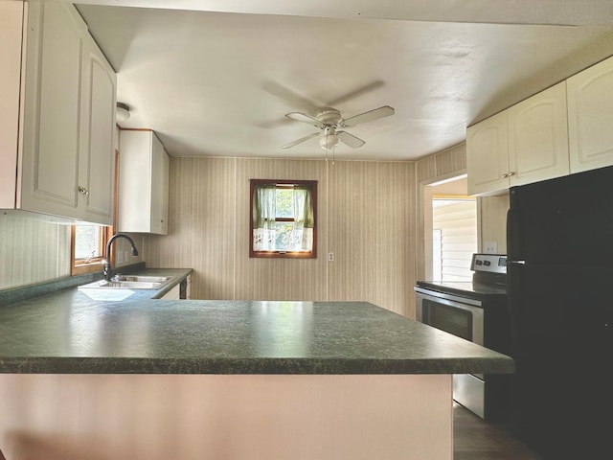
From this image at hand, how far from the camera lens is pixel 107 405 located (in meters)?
0.93

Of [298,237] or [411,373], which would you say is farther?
[298,237]

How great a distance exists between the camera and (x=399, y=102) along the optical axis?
7.79 ft

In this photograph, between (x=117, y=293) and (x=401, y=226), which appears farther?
(x=401, y=226)

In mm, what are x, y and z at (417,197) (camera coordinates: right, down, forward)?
(1365, -396, 4148)

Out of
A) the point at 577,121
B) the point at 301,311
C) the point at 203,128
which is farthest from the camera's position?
the point at 203,128

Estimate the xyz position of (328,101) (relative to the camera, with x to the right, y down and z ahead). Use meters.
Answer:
(0.15, -0.90, 2.35)

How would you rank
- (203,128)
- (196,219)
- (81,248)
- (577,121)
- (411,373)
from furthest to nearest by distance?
(196,219), (203,128), (81,248), (577,121), (411,373)

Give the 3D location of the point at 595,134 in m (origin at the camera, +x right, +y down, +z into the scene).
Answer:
(1.57, -0.52, 1.83)

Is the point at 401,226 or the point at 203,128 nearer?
the point at 203,128

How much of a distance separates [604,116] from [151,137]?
322 centimetres

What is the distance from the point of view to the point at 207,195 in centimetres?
391

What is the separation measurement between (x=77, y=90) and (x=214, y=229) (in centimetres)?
254

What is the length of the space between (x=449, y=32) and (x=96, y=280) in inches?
108

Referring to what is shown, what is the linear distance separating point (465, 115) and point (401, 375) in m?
2.35

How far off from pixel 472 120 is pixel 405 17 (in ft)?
6.18

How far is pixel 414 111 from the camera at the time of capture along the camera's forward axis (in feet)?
8.38

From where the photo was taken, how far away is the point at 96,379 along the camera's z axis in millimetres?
928

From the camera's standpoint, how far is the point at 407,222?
4172 mm

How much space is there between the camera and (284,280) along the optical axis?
3.98 meters

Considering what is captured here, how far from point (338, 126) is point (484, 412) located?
2294 millimetres

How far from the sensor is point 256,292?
392 cm

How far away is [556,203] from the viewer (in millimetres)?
1813
